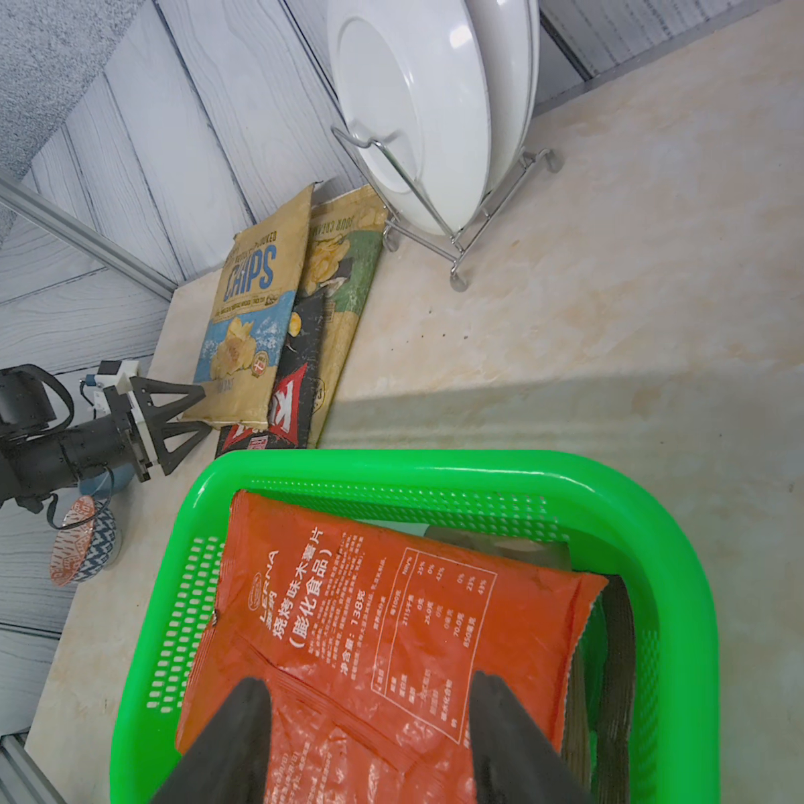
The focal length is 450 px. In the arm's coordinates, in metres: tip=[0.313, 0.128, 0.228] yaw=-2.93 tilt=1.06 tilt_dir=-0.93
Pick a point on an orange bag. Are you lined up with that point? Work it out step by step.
Orange bag: pixel (363, 615)
Where the gripper would land if lowered straight down: (554, 677)
Error right in the picture ≈ -0.101 m
Error up in the picture ≈ 0.027 m
Picture right, in the arm's axes = (cos(yaw), sin(yaw)) = (cos(-2.93), sin(-2.93)) = (-0.978, -0.210)
Picture up, in the arm's axes = (-sin(yaw), cos(yaw)) = (0.210, -0.978)
Move = error right · picture right + error up · picture up = -0.101 · (-0.978, -0.210) + 0.027 · (0.210, -0.978) = (0.104, -0.005) m
Target = tip + move = (0.313, 0.128) + (0.104, -0.005) = (0.417, 0.123) m
Distance to move = √(0.104² + (-0.005)²) = 0.104 m
Lined up (within 0.02 m)? 0.104 ≥ 0.02, so no
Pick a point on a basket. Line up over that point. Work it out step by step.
Basket: pixel (537, 495)
Where the gripper would land if lowered straight down: (554, 677)
Error right in the picture ≈ 0.002 m
Error up in the picture ≈ 0.072 m
Picture right, in the arm's axes = (cos(yaw), sin(yaw)) = (cos(-2.93), sin(-2.93)) = (-0.978, -0.210)
Picture up, in the arm's axes = (-sin(yaw), cos(yaw)) = (0.210, -0.978)
Move = error right · picture right + error up · picture up = 0.002 · (-0.978, -0.210) + 0.072 · (0.210, -0.978) = (0.013, -0.071) m
Target = tip + move = (0.313, 0.128) + (0.013, -0.071) = (0.326, 0.057) m
Distance to move = √(0.013² + (-0.071)²) = 0.072 m
Lined up before moving (within 0.02 m)? 0.072 ≥ 0.02, so no
